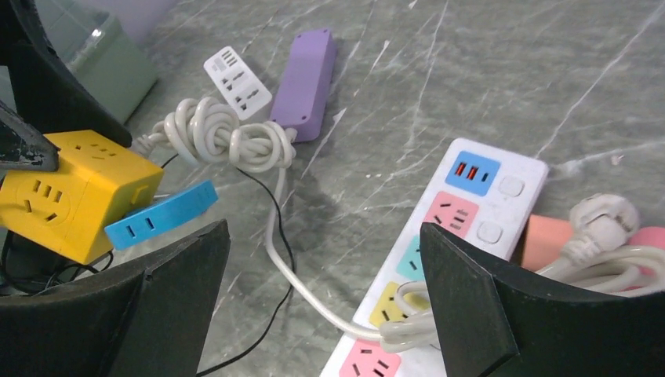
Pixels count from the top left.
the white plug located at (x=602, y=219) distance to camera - 19 cm
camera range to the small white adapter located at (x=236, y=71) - 47 cm
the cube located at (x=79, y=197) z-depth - 19 cm
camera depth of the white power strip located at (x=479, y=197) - 27 cm
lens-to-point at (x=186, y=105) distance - 26 cm
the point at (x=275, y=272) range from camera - 33 cm
